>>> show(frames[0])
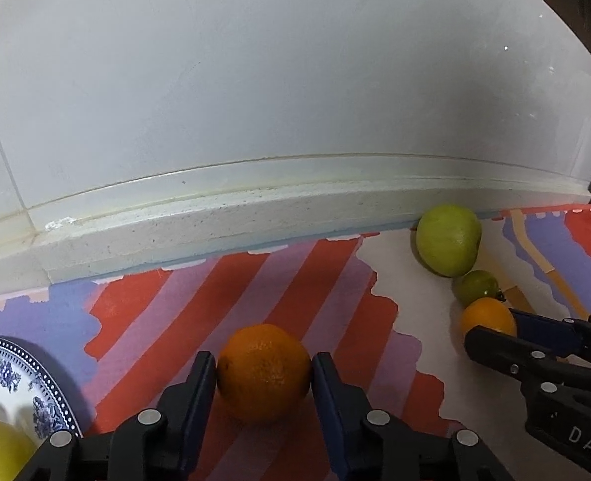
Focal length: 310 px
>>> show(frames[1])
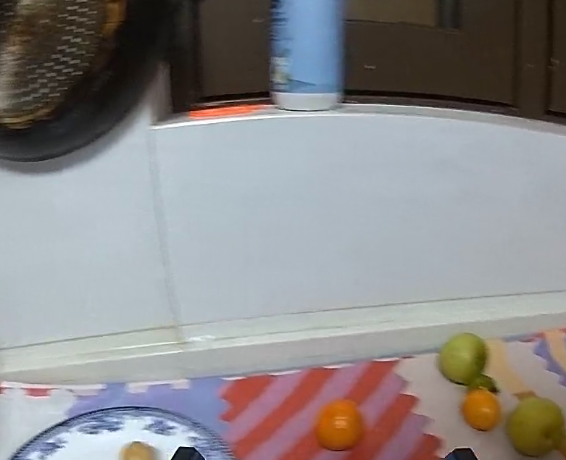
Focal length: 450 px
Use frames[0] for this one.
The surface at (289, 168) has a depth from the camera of eighteen centimetres.
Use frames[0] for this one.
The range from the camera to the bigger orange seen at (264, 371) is ten centimetres.
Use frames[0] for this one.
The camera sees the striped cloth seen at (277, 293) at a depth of seventeen centimetres.
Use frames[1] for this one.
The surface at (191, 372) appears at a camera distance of forty centimetres.
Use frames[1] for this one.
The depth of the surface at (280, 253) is forty centimetres.
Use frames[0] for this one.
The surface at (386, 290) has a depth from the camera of eighteen centimetres.
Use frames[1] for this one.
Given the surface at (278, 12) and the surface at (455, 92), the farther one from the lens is the surface at (455, 92).
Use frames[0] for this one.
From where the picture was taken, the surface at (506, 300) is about nineteen centimetres away.
